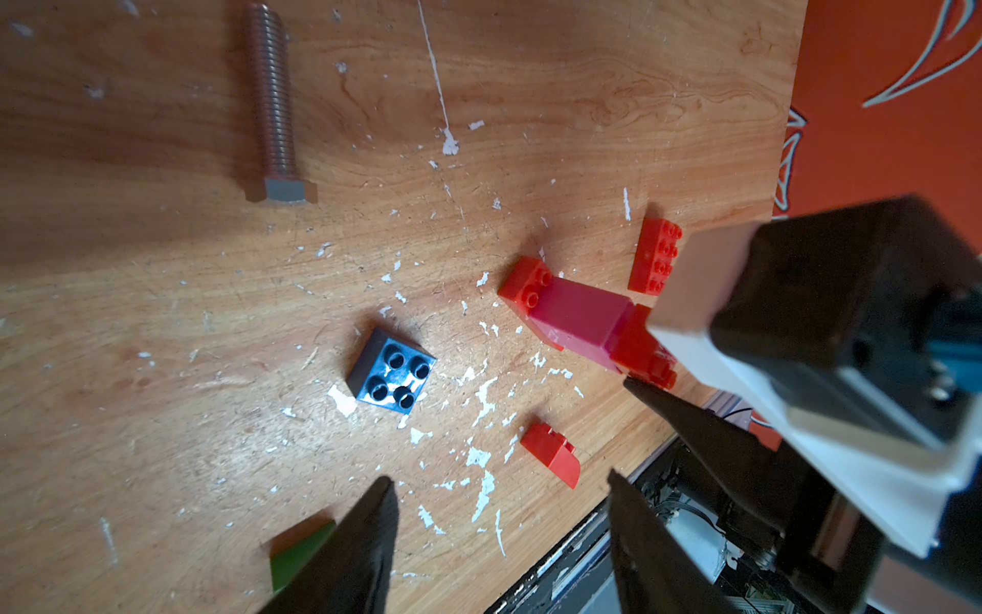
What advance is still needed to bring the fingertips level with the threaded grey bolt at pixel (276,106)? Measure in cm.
8.3 cm

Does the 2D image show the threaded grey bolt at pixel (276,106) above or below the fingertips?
Above

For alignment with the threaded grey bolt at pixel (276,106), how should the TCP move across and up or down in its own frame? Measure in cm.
Left: 8.2 cm, up: 9.0 cm

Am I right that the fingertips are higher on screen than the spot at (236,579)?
Yes

